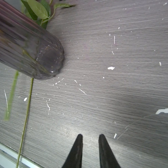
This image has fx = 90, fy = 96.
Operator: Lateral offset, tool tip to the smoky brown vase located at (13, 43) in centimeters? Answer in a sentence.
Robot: Centering the tool tip on the smoky brown vase located at (13, 43) calls for a sideways translation of 12.4 cm left.
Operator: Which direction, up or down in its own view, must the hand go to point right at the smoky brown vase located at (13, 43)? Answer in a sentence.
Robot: To face the smoky brown vase located at (13, 43) head-on, the arm should shift in its camera frame up.
